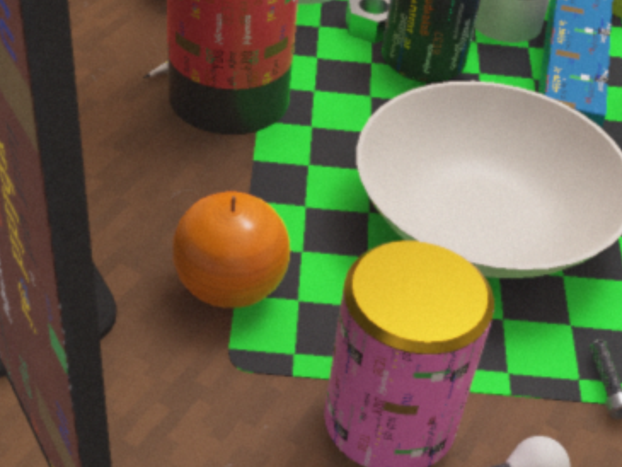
Prompt: Give me the depth of the bolt at (610, 382). (Unit: millimeters) Reply in plain English.
Response: Looks like 622 millimeters.

Prompt: Length of the straight line joining the bolt at (610, 382) and the box at (578, 41) in millimeters? Reply in plain English.
Response: The distance is about 304 millimeters.

Prompt: I wonder if the spot at (358, 418) is further away from the camera than the box at (578, 41). True or false?
Response: false

Prompt: camera distance: the nut at (367, 16) less than the spot at (74, 123)? True or false?
Response: false

Prompt: quick q: the spot at (205, 432) under 900 millimeters from the cam? True or false?
Response: true

Prompt: If I'm looking through this camera, how far away is the spot at (103, 307) in millimeters? Reply in plain English.
Response: Looks like 634 millimeters.

